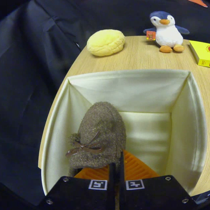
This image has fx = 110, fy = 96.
Query: For this image, determine the depth of point 25,107. I need it in millimetres. A rough figure will do. Tell me briefly.
Result: Somewhere near 616 mm.
Query: Checking: how far is point 204,75 from my camera right now? I need it in millimetres. A rough figure will do. Tell me briefly.
Result: 246 mm, roughly.
Query: Estimate the distance from the camera to the stuffed penguin at 167,32. I need it in millimetres. A rough figure will do. Tell me briefly.
Result: That's 269 mm.
Query: depth of the yellow bun-shaped cushion at 105,42
I need it in millimetres. A rough figure will do. Tell me briefly.
Result: I'd estimate 356 mm.
Query: Please compare the fuzzy brown shoe at 99,133 and point 97,164 and say which is nearer to the camera. Tell me briefly.
Result: It's point 97,164.
Query: If I drew a straight line from the fuzzy brown shoe at 99,133 to point 25,107, how long would it be? I need it in millimetres. A rough figure will do. Tell me briefly.
Result: Approximately 743 mm.
Query: Checking: how far is the stuffed penguin at 167,32 from the yellow bun-shaped cushion at 105,42? I need it in millimetres. A rough figure will do. Tell me briefly.
Result: Roughly 248 mm in a straight line.
Query: Along the viewing direction, how far away is the open storage box at 133,93? I need it in millimetres. A rough figure will do. Tell me briefly.
Result: I'd say 193 mm.
